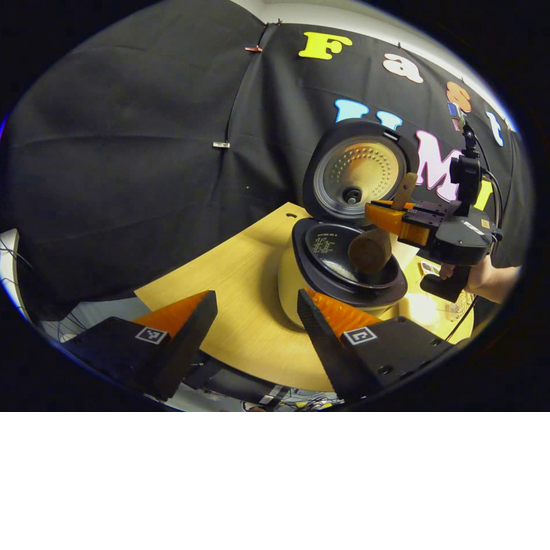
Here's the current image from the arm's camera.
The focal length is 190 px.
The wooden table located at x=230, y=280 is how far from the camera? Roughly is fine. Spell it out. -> thirty-seven centimetres
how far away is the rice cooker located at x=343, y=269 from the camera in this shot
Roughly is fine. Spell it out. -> forty-one centimetres
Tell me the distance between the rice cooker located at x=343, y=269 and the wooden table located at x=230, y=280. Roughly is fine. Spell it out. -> twenty-eight centimetres
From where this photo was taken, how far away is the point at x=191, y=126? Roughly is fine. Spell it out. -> sixty-five centimetres
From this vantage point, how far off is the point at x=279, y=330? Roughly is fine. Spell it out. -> twenty-seven centimetres
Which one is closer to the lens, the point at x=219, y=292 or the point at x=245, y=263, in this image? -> the point at x=219, y=292
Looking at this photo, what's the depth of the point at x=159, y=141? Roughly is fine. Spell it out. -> fifty-four centimetres
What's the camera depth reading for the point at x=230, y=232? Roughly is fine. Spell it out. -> one hundred three centimetres
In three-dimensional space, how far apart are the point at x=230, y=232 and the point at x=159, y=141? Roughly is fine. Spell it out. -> sixty-nine centimetres
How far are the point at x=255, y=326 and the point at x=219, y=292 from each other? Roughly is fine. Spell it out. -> eleven centimetres
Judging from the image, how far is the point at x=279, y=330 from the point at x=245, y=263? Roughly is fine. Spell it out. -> twenty-one centimetres
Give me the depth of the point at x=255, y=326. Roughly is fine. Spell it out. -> twenty-seven centimetres
